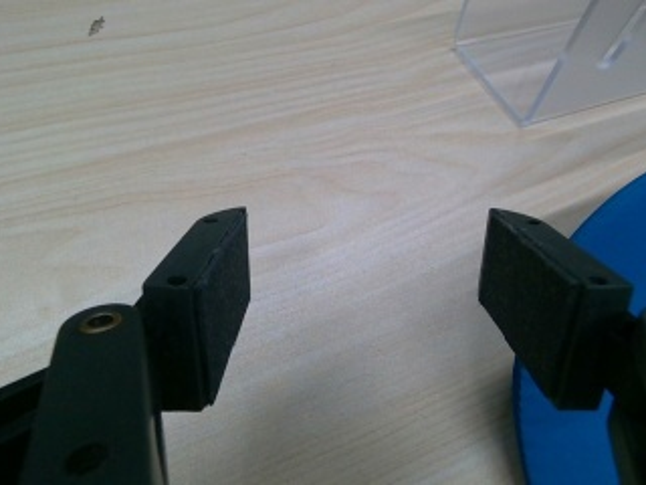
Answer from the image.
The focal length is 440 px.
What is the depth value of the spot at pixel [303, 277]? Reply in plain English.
The distance from the camera to the spot at pixel [303, 277] is 15.5 cm.
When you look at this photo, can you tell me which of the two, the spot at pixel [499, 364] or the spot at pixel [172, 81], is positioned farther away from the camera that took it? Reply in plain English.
Comparing how far the spot at pixel [499, 364] and the spot at pixel [172, 81] are from the camera, the farther is the spot at pixel [172, 81].
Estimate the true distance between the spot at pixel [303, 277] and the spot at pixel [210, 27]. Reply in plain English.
The real-world distance between the spot at pixel [303, 277] and the spot at pixel [210, 27] is approximately 15.2 cm.
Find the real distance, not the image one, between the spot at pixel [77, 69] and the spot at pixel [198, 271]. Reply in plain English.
Measured point to point, the spot at pixel [77, 69] and the spot at pixel [198, 271] are 17.7 cm apart.
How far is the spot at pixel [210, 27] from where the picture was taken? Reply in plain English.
The depth at the spot at pixel [210, 27] is 22.8 cm.
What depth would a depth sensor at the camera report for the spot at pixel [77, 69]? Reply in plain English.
Along the camera's viewing axis, the spot at pixel [77, 69] is 20.5 cm out.
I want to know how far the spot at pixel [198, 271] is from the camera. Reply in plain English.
The spot at pixel [198, 271] lies at roughly 7.8 cm from the camera.
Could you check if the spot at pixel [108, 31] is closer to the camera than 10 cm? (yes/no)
no
